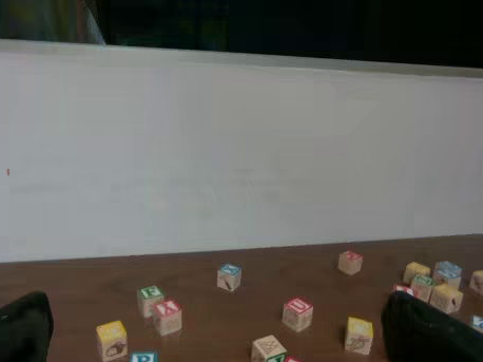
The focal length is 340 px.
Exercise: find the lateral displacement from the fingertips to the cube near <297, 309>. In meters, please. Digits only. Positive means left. -0.115
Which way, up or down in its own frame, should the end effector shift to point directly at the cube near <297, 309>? down
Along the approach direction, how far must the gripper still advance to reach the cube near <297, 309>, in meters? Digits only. 0.281
